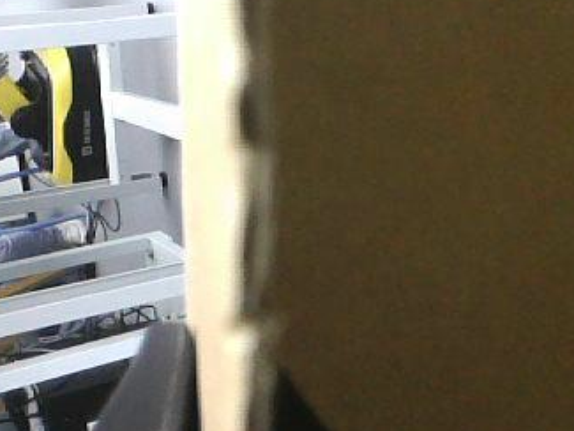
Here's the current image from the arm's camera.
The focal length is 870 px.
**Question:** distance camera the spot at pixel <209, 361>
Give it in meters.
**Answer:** 0.10 meters.

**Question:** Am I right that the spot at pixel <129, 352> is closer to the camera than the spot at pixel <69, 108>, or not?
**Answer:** yes

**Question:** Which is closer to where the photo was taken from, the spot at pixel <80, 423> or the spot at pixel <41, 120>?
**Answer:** I'd say the spot at pixel <80, 423>.

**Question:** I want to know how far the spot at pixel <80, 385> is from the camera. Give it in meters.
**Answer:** The camera is 2.13 meters from the spot at pixel <80, 385>.

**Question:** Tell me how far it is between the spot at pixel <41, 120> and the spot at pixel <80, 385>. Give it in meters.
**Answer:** Roughly 1.45 meters in a straight line.

